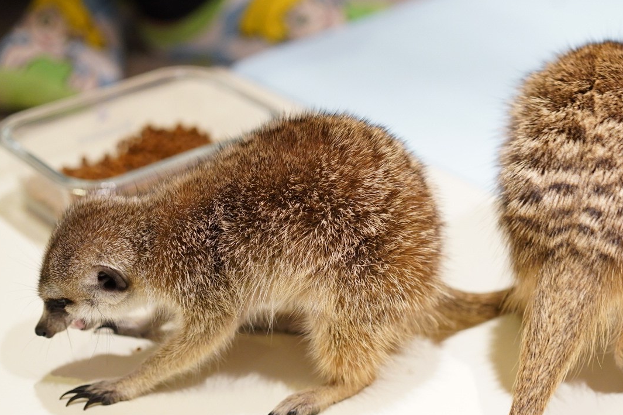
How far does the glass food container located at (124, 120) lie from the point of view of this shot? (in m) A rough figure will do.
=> 0.80 m
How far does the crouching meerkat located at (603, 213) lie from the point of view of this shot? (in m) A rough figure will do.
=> 0.55 m
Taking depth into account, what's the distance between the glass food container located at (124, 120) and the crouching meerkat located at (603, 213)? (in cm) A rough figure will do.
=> 36 cm
